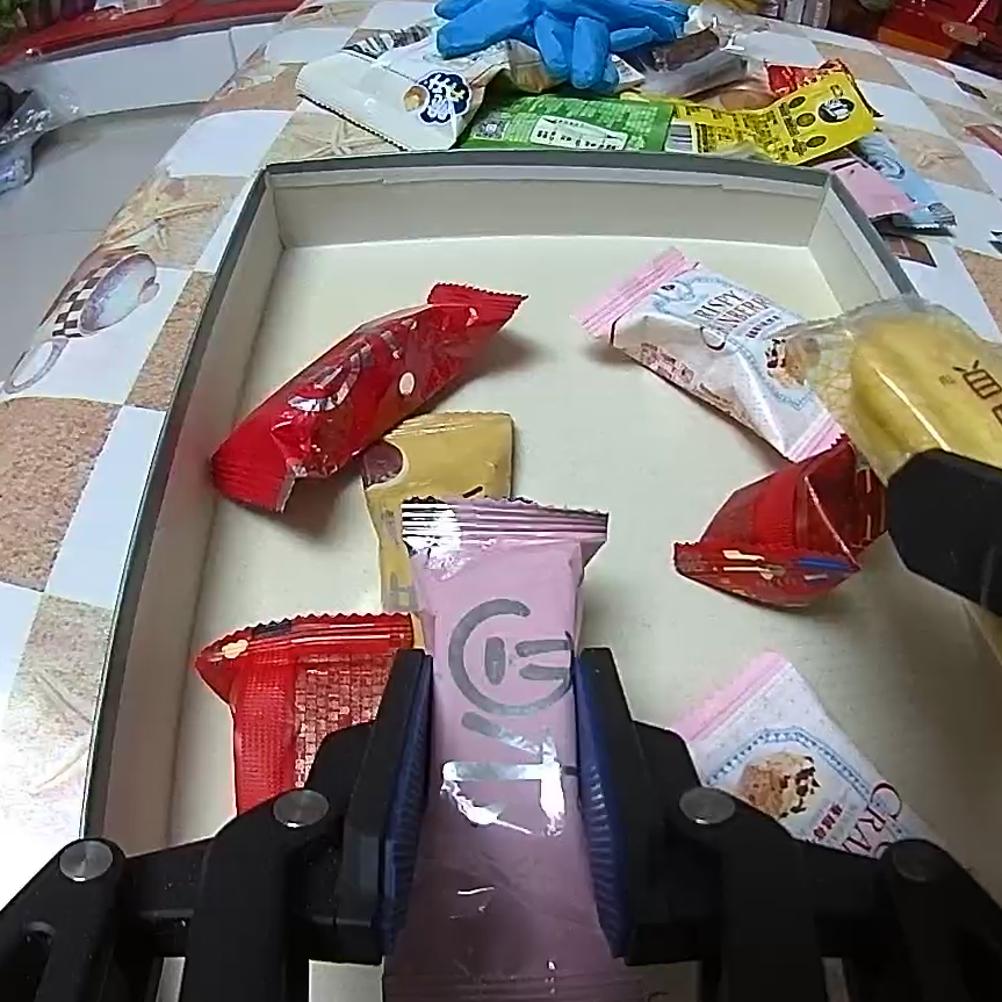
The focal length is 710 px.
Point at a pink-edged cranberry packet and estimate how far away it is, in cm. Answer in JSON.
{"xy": [721, 350], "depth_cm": 18.0}
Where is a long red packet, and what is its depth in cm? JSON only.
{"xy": [361, 396], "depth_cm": 17.4}
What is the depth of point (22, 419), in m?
0.19
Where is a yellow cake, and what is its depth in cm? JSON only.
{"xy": [936, 384], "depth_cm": 9.9}
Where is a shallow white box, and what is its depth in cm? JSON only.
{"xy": [541, 193], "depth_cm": 23.5}
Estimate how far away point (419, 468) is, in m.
0.18
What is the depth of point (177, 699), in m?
0.14
